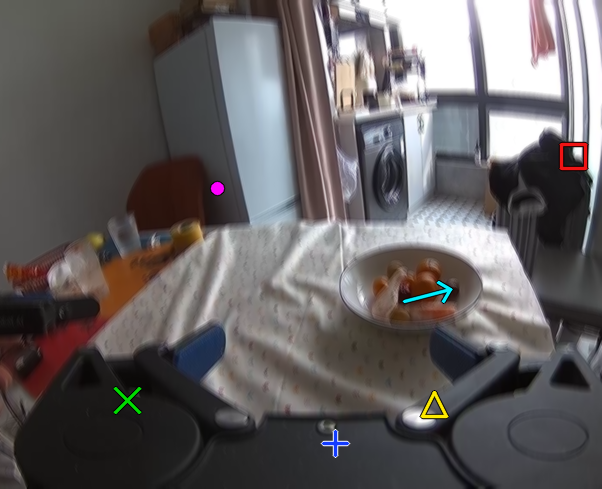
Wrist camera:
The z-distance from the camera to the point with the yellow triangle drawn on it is 2 inches.
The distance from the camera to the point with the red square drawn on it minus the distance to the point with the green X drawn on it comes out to 33 inches.
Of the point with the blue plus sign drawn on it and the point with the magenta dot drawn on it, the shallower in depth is the point with the blue plus sign drawn on it.
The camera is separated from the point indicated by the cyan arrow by 16 inches.
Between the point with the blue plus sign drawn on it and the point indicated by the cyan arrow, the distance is 16 inches.
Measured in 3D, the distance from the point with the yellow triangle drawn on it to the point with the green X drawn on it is 3 inches.
